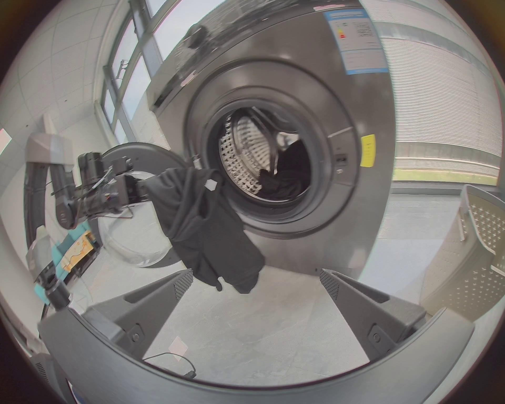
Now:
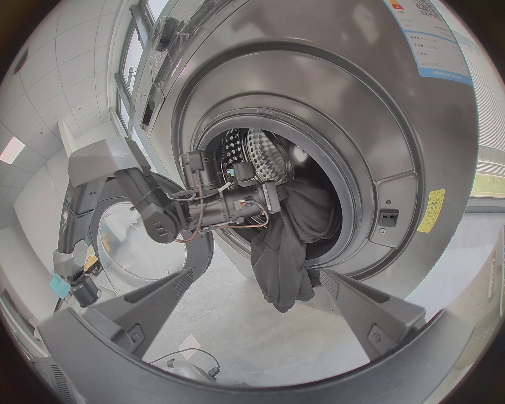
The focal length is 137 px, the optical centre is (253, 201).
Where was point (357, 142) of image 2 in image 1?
[314, 112]
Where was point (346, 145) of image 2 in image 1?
[308, 114]
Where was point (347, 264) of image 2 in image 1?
[321, 207]
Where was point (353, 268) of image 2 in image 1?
[326, 210]
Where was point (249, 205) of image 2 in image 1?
moved
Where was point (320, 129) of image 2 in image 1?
[293, 107]
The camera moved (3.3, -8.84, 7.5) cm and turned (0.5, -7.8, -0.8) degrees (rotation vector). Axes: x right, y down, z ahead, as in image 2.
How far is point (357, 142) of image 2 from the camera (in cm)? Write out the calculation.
In image 1: (314, 112)
Lens distortion: too large to triangulate
Depth by eye ≈ 9.7 cm
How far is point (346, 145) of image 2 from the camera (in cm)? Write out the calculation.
In image 1: (308, 114)
Lens distortion: too large to triangulate
Depth by eye ≈ 10.5 cm
